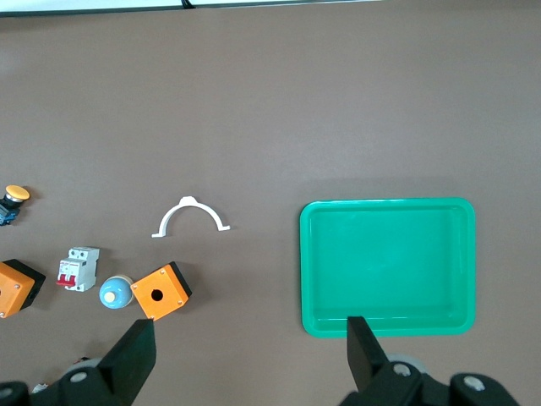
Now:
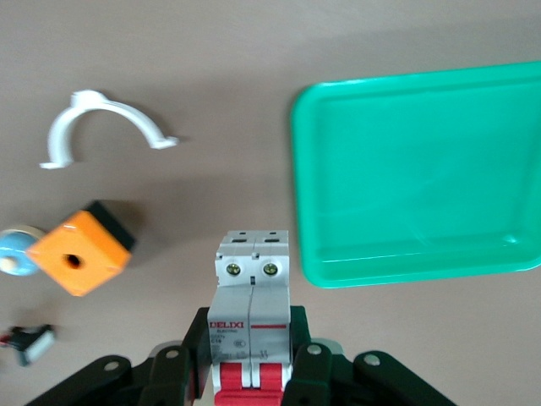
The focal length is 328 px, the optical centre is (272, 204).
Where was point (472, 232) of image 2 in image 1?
[417, 304]
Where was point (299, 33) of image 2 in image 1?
[305, 176]
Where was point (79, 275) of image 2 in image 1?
[156, 305]
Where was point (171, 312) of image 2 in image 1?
[202, 355]
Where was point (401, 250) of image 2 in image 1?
[370, 315]
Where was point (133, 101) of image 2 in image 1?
[211, 204]
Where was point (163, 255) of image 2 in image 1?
[207, 305]
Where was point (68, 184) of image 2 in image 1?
[159, 250]
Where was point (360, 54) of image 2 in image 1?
[337, 189]
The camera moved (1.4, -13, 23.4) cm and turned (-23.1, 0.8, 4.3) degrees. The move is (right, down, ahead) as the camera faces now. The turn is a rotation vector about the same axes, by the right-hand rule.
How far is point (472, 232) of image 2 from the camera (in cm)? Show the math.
In image 1: (417, 304)
Lens distortion: small
Corrected for the turn = (417, 304) rotated by (23.1, -0.8, -4.3) degrees = (409, 158)
Parallax in y = 158 - 232 = -74 px
Pixels from centre = 158 - 204 = -46 px
Depth = (focal length × move down - pixels from centre × move ahead) / parallax = (328 × (-13) - (-46) × 23.4) / (-74) = (-4264 - (-1076.4)) / (-74) = -3187.6 / (-74) = 43.1 cm
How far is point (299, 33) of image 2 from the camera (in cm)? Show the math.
In image 1: (305, 176)
Lens distortion: small
Corrected for the turn = (305, 176) rotated by (23.1, -0.8, -4.3) degrees = (296, 27)
Parallax in y = 27 - 33 = -6 px, too small to triangulate
Depth ≈ 33.3 cm
